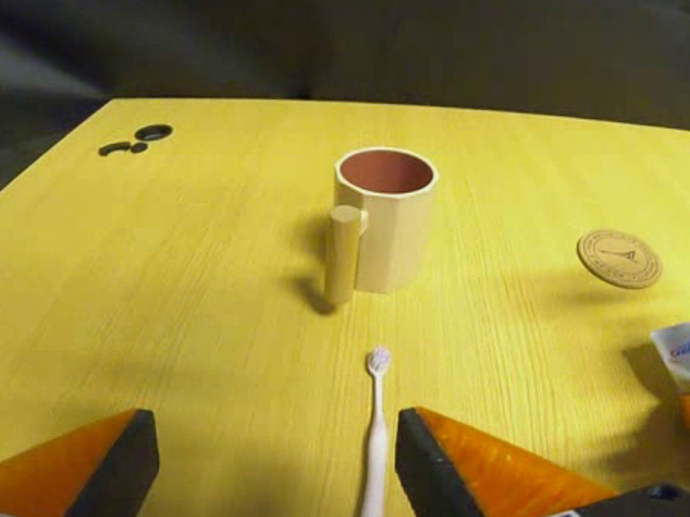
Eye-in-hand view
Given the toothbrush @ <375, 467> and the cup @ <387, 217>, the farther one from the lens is the cup.
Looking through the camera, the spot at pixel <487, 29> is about 54.7 centimeters away.
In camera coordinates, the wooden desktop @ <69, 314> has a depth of 33.0 centimeters.
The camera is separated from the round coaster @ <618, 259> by 41.8 centimeters.
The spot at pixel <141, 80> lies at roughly 64.2 centimeters from the camera.
